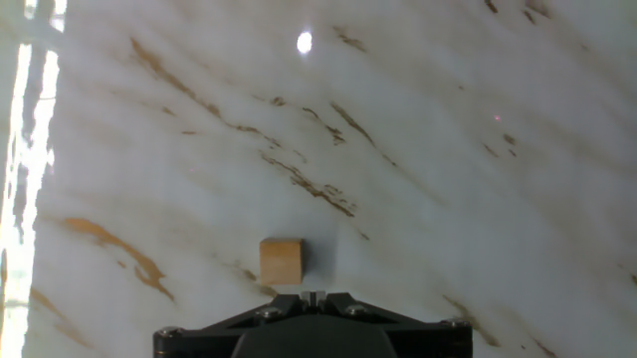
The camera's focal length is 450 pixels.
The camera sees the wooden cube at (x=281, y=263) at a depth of 32.1 cm.
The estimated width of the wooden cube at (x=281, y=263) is 2.9 cm.
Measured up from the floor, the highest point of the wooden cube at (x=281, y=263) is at 2.9 cm.
